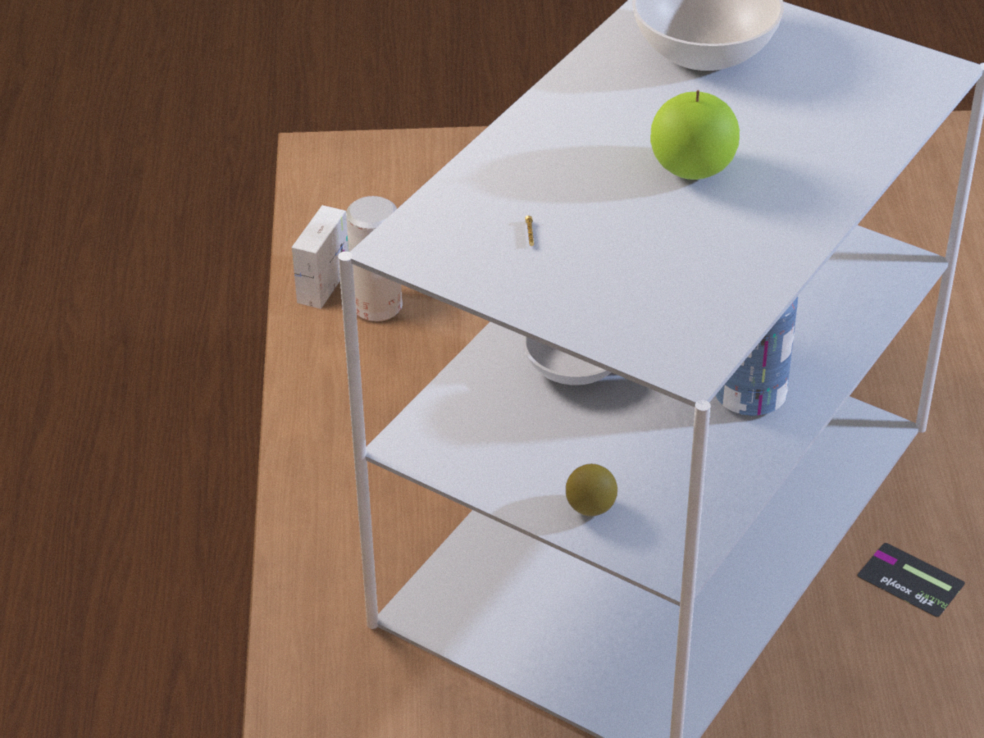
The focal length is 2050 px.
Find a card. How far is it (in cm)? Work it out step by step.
Position in the image: (911, 579)
Edges: (870, 558), (951, 600)
Size in the image = √((951 - 870)² + (600 - 558)²) = 91 px
Real size ≈ 8.4 cm
Depth = focal length · real size / size in the image = 2050 · 8.4 / 91 = 189.2 cm
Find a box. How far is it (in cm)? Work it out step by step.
Position in the image: (320, 256)
Edges: (306, 304), (330, 208)
Size in the image = √((330 - 306)² + (304 - 208)²) = 99 px
Real size ≈ 10.7 cm
Depth = focal length · real size / size in the image = 2050 · 10.7 / 99 = 221.6 cm
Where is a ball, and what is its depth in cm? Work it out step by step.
Position in the image: (591, 489)
Edges: (573, 471), (609, 508)
Size in the image = √((609 - 573)² + (508 - 471)²) = 52 px
Real size ≈ 4.2 cm
Depth = focal length · real size / size in the image = 2050 · 4.2 / 52 = 165.6 cm
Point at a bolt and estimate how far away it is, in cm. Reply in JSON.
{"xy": [530, 230], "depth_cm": 160.3}
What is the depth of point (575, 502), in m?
1.656
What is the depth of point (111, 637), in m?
2.811
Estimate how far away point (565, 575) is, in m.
1.917
